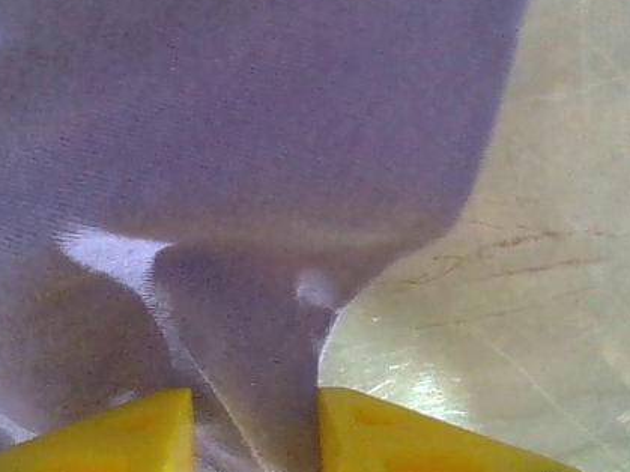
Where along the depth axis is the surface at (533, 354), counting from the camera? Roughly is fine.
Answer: Roughly 0.11m from the viewpoint.
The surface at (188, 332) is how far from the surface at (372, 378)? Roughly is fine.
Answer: Best guess: 0.03m.
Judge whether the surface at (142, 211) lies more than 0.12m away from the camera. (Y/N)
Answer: N
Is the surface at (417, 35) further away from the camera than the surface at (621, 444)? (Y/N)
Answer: N
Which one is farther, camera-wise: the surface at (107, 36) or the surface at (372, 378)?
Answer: Looks like the surface at (372, 378).
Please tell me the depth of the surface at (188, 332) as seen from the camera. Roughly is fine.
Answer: It's 0.09m away.
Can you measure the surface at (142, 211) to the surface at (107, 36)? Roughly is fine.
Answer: 0.02m
